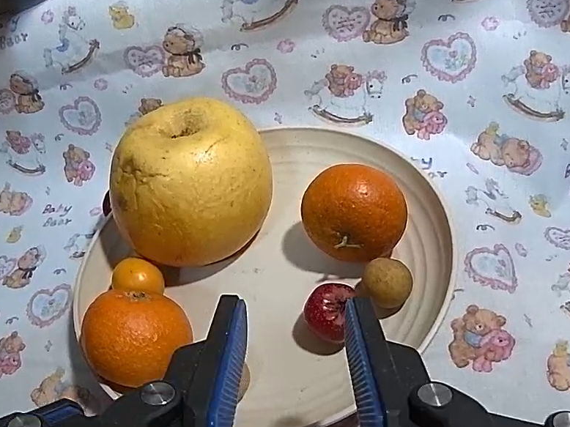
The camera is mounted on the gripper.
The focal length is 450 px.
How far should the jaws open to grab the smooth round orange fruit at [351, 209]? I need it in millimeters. roughly 49 mm
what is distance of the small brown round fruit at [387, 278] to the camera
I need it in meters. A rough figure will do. roughly 0.19 m
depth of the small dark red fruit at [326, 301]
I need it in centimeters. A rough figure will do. roughly 19 cm
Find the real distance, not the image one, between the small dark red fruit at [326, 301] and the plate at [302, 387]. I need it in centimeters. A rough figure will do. roughly 4 cm
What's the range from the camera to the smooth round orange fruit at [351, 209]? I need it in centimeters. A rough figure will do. roughly 20 cm
